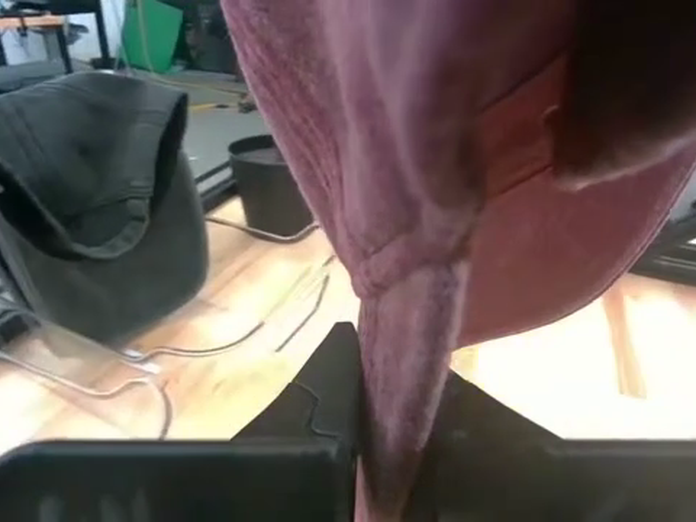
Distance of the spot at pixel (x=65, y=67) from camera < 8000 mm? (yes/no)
Yes.
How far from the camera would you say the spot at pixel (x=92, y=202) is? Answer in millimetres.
352 mm.
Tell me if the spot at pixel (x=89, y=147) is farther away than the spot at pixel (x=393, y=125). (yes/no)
Yes.
